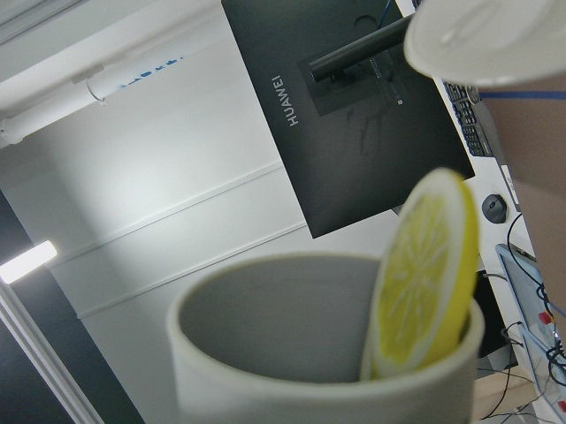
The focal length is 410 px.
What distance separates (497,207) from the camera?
1.036m

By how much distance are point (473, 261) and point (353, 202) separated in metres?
0.641

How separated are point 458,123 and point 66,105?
1.975 m

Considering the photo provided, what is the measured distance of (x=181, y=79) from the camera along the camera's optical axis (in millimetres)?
2512

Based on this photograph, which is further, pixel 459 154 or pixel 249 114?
pixel 249 114

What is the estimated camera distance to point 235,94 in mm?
2526

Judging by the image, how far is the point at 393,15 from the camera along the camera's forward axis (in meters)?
0.768

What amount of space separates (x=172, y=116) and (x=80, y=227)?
3.246ft

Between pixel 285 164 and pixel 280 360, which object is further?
pixel 285 164

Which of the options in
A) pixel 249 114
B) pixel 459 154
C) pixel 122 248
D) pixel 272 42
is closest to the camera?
pixel 459 154

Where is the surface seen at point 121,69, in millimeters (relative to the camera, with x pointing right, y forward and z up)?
(-837, 2104, 729)

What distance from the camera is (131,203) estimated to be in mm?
2710

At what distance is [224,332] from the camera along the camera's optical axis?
0.497 feet

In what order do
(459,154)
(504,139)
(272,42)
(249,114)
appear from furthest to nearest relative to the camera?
(249,114) → (272,42) → (459,154) → (504,139)

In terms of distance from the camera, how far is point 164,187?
2.682 metres

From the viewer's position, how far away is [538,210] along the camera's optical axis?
0.631 meters

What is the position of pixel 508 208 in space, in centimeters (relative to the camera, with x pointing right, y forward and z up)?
(56.3, 102.3, 0.7)

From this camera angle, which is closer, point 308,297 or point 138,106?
point 308,297

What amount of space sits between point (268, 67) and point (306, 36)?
0.094 m

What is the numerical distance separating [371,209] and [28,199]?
2712 mm

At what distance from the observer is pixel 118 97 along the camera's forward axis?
2.547m

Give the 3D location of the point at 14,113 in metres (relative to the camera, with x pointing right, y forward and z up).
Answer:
(-1.456, 2.201, 0.526)

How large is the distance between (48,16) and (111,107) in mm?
2111
